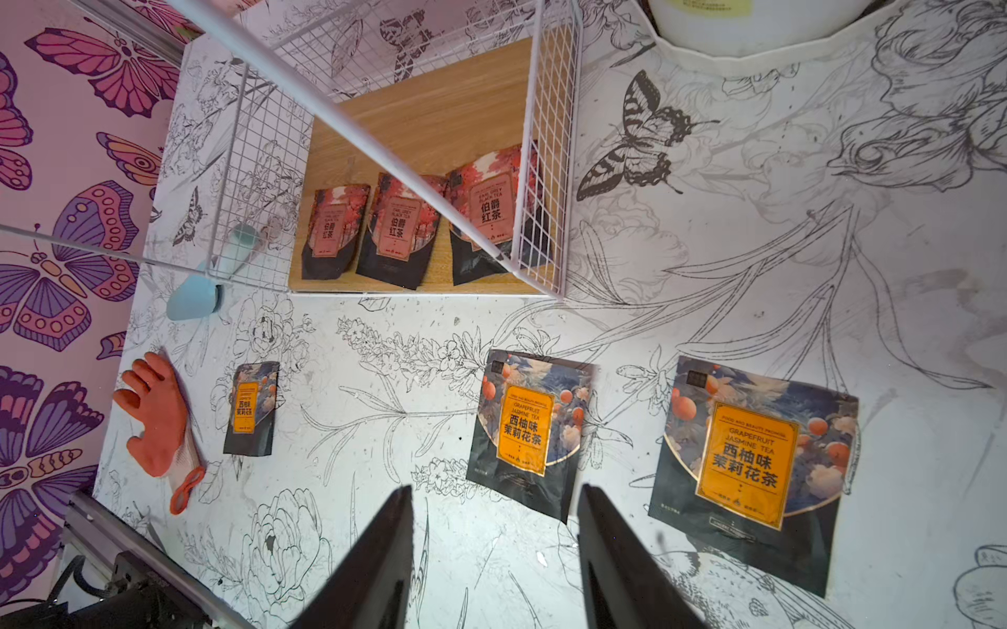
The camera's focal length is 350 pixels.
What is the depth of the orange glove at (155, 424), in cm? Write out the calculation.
Real size ≈ 21.4 cm
Edge pixels: (137, 359), (181, 511)
Size in the image = √((181 - 137)² + (511 - 359)²) = 158 px
Depth = focal length · real size / size in the image = 350 · 21.4 / 158 = 47.4 cm
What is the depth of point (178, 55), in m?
0.644
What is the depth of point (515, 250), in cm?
18.5
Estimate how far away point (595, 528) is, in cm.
8.2
